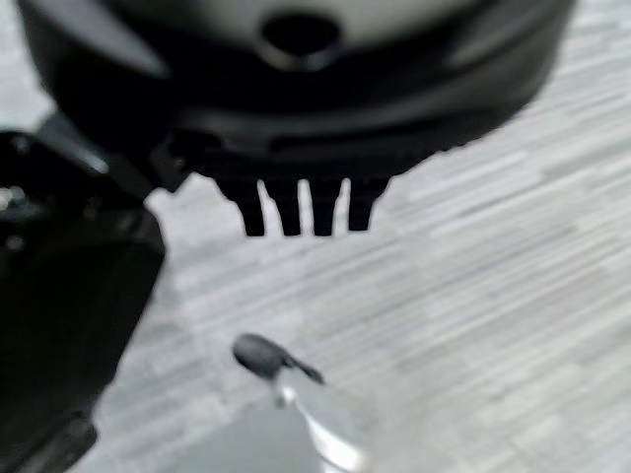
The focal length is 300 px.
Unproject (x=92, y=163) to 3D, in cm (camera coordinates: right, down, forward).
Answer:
(-5.0, -1.9, 6.6)

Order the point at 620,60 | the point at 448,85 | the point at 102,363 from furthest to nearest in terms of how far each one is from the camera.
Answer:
the point at 620,60
the point at 102,363
the point at 448,85

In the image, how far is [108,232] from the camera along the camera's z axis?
0.069 meters

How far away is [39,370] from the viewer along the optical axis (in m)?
0.069

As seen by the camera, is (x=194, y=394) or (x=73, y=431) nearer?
(x=73, y=431)

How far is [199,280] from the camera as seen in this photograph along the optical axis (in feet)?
2.051

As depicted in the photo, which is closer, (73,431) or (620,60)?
(73,431)

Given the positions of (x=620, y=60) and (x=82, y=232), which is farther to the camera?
(x=620, y=60)

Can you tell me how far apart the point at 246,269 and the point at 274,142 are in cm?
59.4

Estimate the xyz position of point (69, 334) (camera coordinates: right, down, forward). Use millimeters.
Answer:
(-60, 22, 73)

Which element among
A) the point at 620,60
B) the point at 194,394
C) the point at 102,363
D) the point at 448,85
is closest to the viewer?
the point at 448,85

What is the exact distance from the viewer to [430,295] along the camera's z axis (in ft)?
2.170

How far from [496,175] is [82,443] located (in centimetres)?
85.2

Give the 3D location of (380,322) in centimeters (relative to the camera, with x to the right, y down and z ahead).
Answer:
(14.1, 16.4, 64.2)

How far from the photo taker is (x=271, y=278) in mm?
638

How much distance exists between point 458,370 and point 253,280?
1.566 feet

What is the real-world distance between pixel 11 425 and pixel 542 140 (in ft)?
3.257

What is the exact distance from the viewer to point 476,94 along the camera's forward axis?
0.060 meters

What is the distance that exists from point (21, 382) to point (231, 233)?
0.596m

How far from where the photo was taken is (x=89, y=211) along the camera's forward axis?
0.220ft

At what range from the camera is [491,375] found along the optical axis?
635mm

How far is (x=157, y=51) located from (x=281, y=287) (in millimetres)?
604

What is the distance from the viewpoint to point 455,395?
625 millimetres
